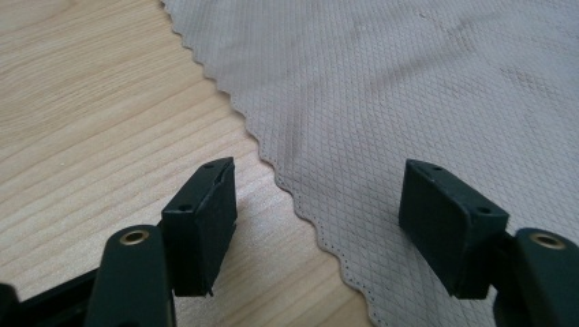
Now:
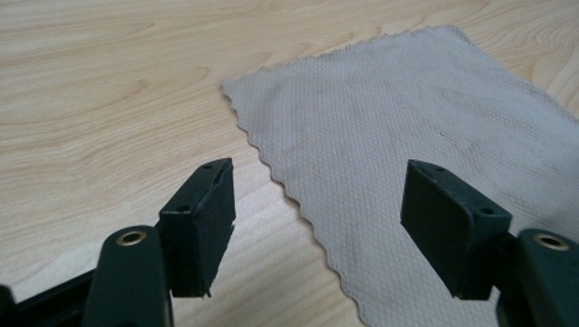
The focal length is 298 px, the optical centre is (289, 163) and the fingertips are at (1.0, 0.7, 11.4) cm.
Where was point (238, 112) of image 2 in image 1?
[174, 17]
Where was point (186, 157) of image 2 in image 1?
[110, 65]
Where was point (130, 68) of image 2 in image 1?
out of view
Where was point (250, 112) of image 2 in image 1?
[188, 17]
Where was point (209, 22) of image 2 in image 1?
out of view
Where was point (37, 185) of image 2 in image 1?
out of view
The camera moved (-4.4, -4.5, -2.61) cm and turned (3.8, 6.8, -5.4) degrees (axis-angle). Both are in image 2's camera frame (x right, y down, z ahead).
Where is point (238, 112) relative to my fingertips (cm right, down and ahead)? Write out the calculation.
In image 1: (174, 17)
Lens distortion: small
Without the rotation = (174, 17) rotated by (-3.8, -6.8, 5.4) degrees = (150, 22)
Shift in y = 22 - 112 = -90 px
Pixels from centre = 22 - 163 = -141 px
Depth = (focal length * move down - pixels from centre * move ahead) / shift = (298 * (-4.5) - (-141) * (-2.61)) / (-90) = (-1341 - 368.01) / (-90) = -1709.01 / (-90) = 19.0 cm
Right of the camera = (x - centre x) * depth / focal length = (238 - 289) * 19.0 / 298 = -3.3 cm
Down from the camera = (y - centre y) * depth / focal length = (112 - 163) * 19.0 / 298 = -3.3 cm
From the fingertips = (right, down, depth) - fingertips = (-3.3, -3.3, 19.0) - (1.0, 0.7, 11.4) = (-4.3, -4.0, 7.6) cm
Between the fingers? no
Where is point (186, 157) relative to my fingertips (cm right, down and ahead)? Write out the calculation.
In image 1: (110, 65)
Lens distortion: small
Without the rotation = (110, 65) rotated by (-3.8, -6.8, 5.4) degrees = (73, 61)
Shift in x = 73 - 186 = -113 px
Pixels from centre = 73 - 289 = -216 px
Depth = (focal length * move right - pixels from centre * move ahead) / shift = (298 * (-4.4) - (-216) * (-2.61)) / (-113) = (-1311.2 - 563.76) / (-113) = -1874.96 / (-113) = 16.6 cm
Right of the camera = (x - centre x) * depth / focal length = (186 - 289) * 16.6 / 298 = -5.7 cm
Down from the camera = (y - centre y) * depth / focal length = (157 - 163) * 16.6 / 298 = -0.3 cm
From the fingertips = (right, down, depth) - fingertips = (-5.7, -0.3, 16.6) - (1.0, 0.7, 11.4) = (-6.7, -1.0, 5.2) cm
Between the fingers? no
